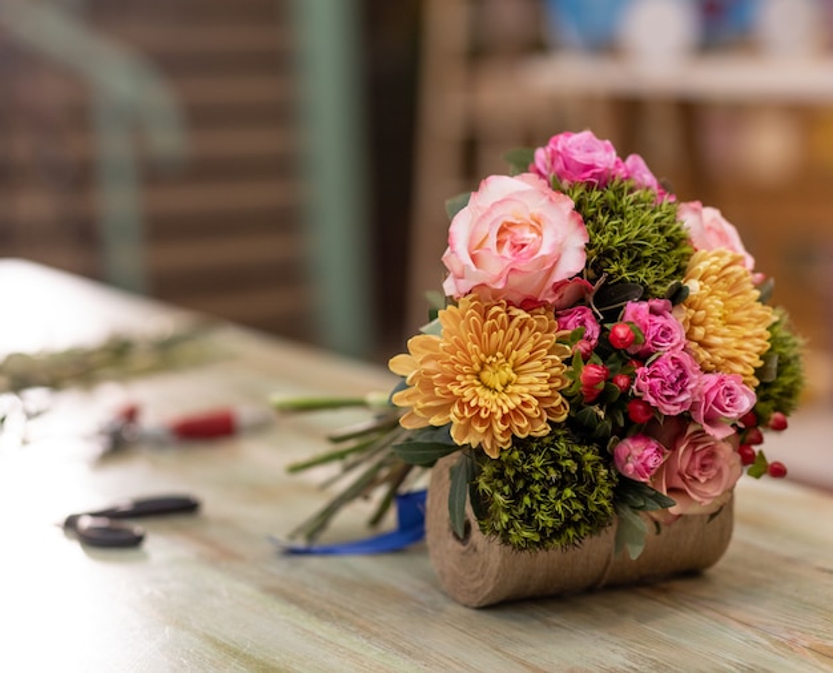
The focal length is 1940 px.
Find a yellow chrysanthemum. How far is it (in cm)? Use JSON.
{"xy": [485, 375], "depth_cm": 112.8}
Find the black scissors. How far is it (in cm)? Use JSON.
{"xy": [116, 516], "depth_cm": 138.5}
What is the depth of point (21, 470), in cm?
152.0
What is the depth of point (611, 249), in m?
1.152
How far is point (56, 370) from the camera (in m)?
1.801
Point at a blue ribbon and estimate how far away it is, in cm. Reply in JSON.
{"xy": [377, 541], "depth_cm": 132.3}
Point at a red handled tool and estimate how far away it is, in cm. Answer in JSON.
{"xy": [184, 426], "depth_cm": 160.4}
